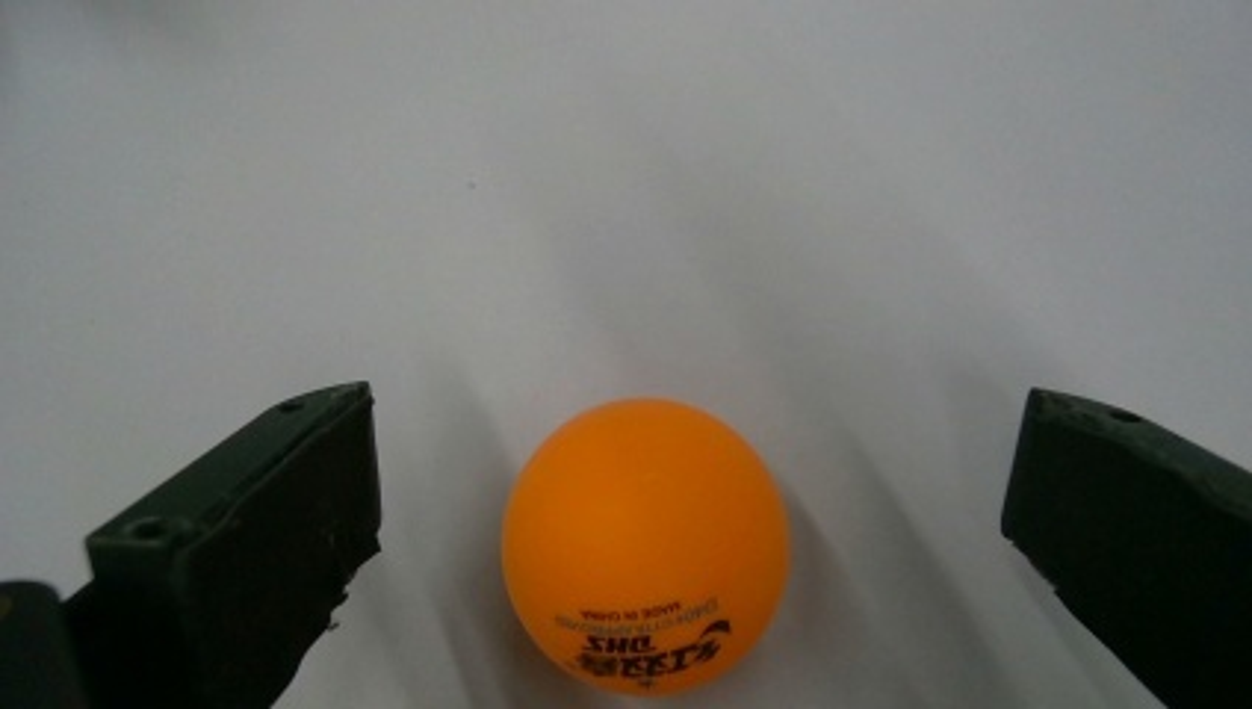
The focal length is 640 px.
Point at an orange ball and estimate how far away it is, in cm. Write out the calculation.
Position in the image: (645, 515)
Edge pixels: (503, 546), (786, 546)
Span in the image = 786 - 503 = 283 px
Real span ~ 3.7 cm
Distance = focal length * real span / span in the image = 640 * 3.7 / 283 = 8.4 cm
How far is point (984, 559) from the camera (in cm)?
10.9
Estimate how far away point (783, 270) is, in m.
0.13
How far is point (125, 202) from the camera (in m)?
0.14
